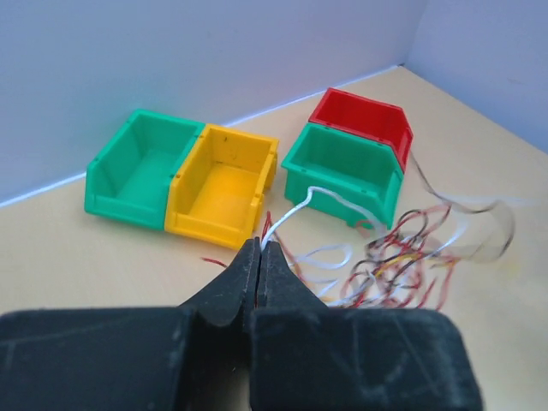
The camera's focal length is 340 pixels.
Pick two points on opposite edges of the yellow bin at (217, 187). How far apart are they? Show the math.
Real size ≈ 12.1 cm
Edges: (177, 173), (263, 196)
Apparent size = sqrt((263 - 177)^2 + (196 - 173)^2) = 89 px
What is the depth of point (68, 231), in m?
0.48
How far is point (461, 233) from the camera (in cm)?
52.9
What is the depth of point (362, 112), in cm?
62.6
